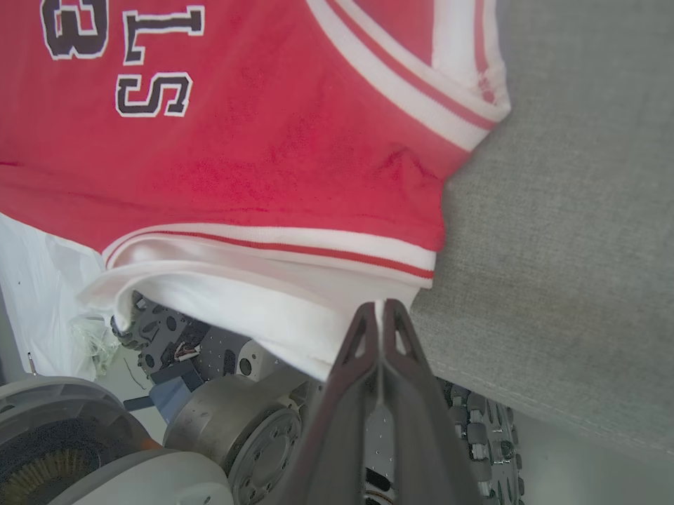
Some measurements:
From where the picture was taken, the spot at pixel (382, 83) is about 11.5 cm away.
Given the spot at pixel (309, 88) and the spot at pixel (134, 118), the farther one from the lens is the spot at pixel (134, 118).
The camera's distance to the spot at pixel (335, 148) comes out to 13.2 cm.
From the spot at pixel (382, 83) to the spot at pixel (309, 88) it is 3.1 cm.
The distance from the camera to the spot at pixel (421, 79) is 10.9 cm.
The spot at pixel (380, 138) lies at roughly 12.2 cm from the camera.
Measured in 3D, the distance from the spot at pixel (421, 79) to the spot at pixel (380, 138) is 2.3 cm.
The spot at pixel (363, 21) sits 11.6 cm from the camera.
